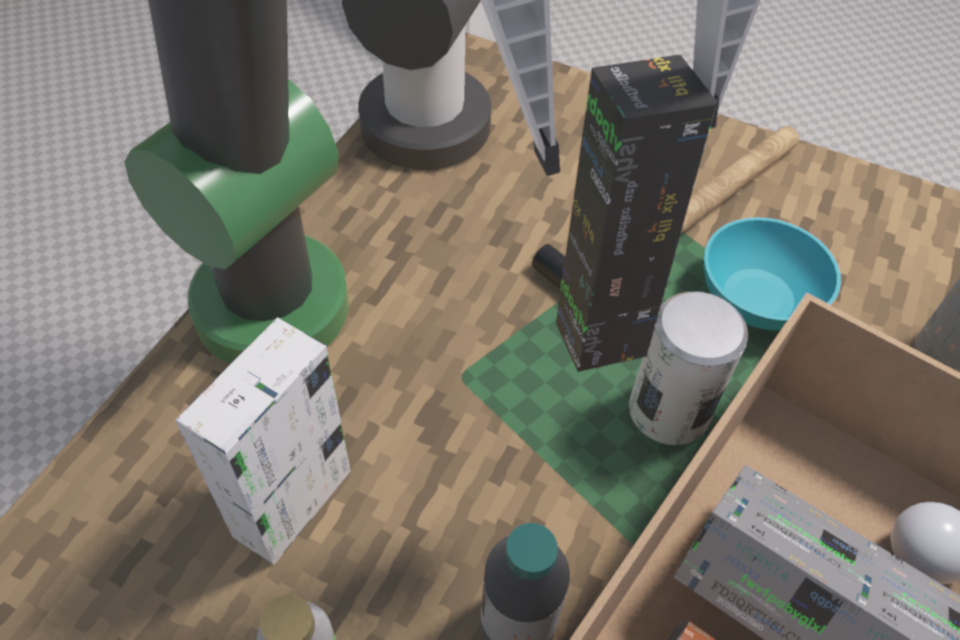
[request] Where along the depth axis is point (583, 306), counting from the camera?
[reply] Along the camera's viewing axis, point (583, 306) is 46cm out.
[request] How much is the distance from the box at pixel (269, 439) to the can at pixel (687, 367)?
[reply] Measured point to point, the box at pixel (269, 439) and the can at pixel (687, 367) are 29cm apart.
[request] Is the box at pixel (269, 439) more than 100cm from where the picture was taken? Write 1 for yes and 0 for no.
[reply] 0
[request] distance from camera to the bowl at pixel (768, 269)?
[reply] Along the camera's viewing axis, the bowl at pixel (768, 269) is 81cm out.
[request] What's the depth to the can at pixel (687, 367)?
[reply] The can at pixel (687, 367) sits 61cm from the camera.
[request] Who's farther from the camera here, point (308, 166) or the bottle at pixel (524, 585)?
[reply] Comparing how far point (308, 166) and the bottle at pixel (524, 585) are from the camera, the farther is point (308, 166).
